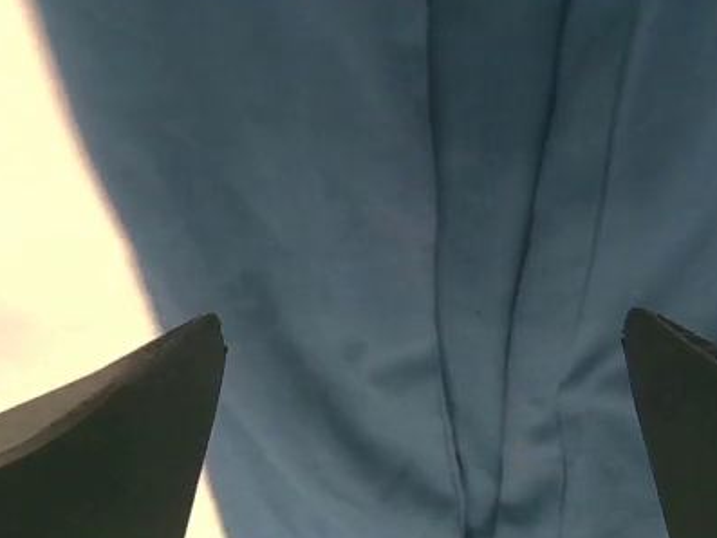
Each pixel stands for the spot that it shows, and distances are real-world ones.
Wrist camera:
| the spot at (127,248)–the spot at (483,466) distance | 13.2 cm. |
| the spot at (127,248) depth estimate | 21.1 cm. |
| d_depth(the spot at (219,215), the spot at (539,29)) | 4.7 cm. |
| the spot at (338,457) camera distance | 24.4 cm. |
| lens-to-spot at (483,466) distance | 23.4 cm. |
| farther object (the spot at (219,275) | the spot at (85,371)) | The spot at (85,371). |
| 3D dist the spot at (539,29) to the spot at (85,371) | 18.2 cm. |
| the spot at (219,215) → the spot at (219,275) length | 2.1 cm. |
